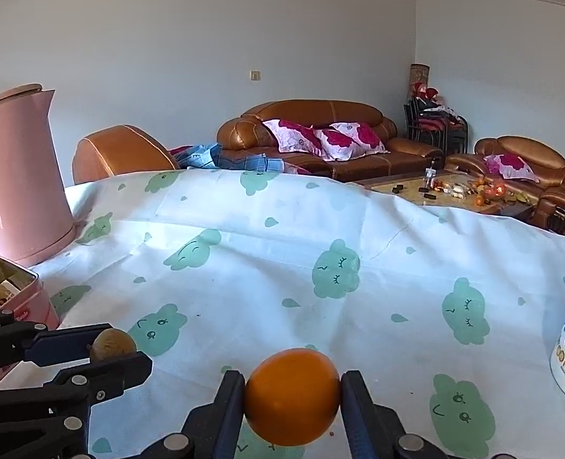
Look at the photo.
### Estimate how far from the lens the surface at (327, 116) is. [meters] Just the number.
2.952

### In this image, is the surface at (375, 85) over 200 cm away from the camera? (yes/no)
yes

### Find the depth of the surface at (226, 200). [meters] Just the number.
0.359

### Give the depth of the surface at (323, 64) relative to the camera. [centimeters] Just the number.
309.5

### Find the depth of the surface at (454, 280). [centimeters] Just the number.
25.4

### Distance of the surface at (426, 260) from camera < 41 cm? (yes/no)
yes

